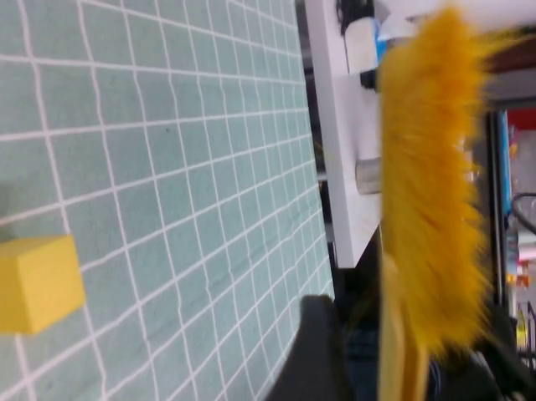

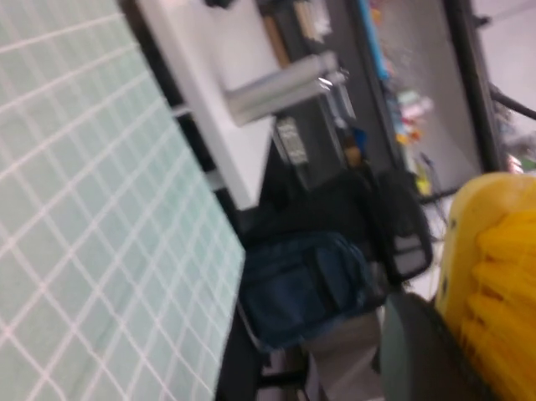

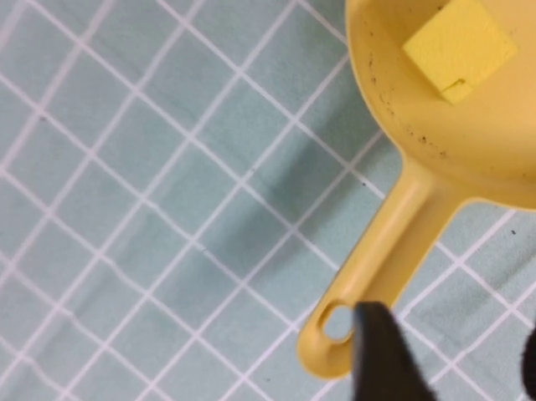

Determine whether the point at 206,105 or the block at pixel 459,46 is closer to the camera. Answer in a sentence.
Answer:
It looks like the block at pixel 459,46 is nearer.
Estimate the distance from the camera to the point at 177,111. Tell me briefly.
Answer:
About 320 millimeters.
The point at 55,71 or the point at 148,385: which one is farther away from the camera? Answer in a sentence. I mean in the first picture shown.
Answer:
The point at 148,385 is deeper.
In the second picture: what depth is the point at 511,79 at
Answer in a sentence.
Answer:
I'd estimate 2513 millimeters.
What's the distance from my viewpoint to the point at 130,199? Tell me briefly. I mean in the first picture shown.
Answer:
Roughly 449 millimeters.
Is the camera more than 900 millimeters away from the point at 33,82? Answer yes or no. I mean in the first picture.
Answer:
no
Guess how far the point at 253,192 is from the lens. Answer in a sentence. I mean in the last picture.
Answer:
The point at 253,192 sits about 320 millimeters away.
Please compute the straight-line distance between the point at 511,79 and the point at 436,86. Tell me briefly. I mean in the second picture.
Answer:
Best guess: 376 millimeters.
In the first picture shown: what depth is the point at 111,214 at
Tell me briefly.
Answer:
423 millimeters, roughly.
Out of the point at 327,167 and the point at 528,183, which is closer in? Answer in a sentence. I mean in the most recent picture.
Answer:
The nearer one is the point at 528,183.
